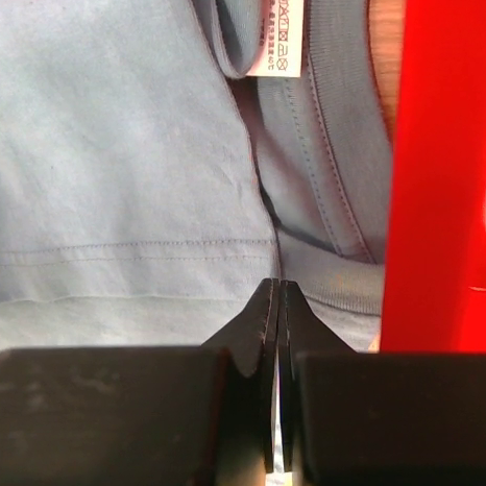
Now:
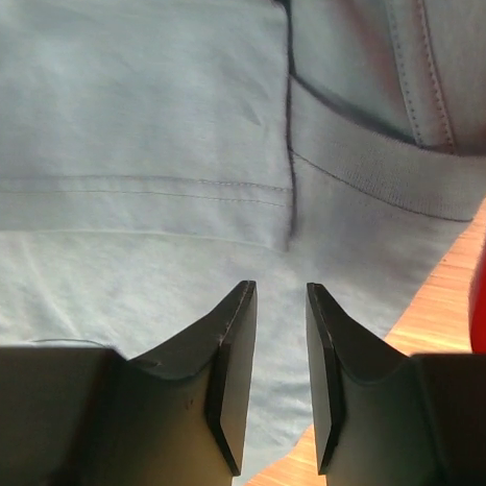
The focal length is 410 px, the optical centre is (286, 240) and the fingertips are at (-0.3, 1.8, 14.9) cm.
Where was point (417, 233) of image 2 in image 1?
[345, 326]
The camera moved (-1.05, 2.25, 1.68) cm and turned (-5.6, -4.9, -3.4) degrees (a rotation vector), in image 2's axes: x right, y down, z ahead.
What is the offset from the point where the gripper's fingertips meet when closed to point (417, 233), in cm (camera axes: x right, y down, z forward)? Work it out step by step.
Same point in image 1: (345, 326)
Lens distortion: small
Corrected for the turn = (345, 326) rotated by (5.6, 4.9, 3.4) degrees = (376, 290)
Shift in y = 290 - 233 = 57 px
Pixels from centre = 290 - 240 = 50 px
Depth = (focal length * move down - pixels from centre * move ahead) / shift = (410 * 2.25 - 50 * 1.68) / 57 = (922.5 - 84) / 57 = 838.5 / 57 = 14.7 cm
Right of the camera = (x - centre x) * depth / focal length = (417 - 286) * 14.7 / 410 = 4.7 cm
Down from the camera = (y - centre y) * depth / focal length = (233 - 240) * 14.7 / 410 = -0.3 cm
From the fingertips = (right, down, depth) - fingertips = (4.7, -0.3, 14.7) - (-0.3, 1.8, 14.9) = (5.0, -2.1, -0.2) cm
Between the fingers? maybe
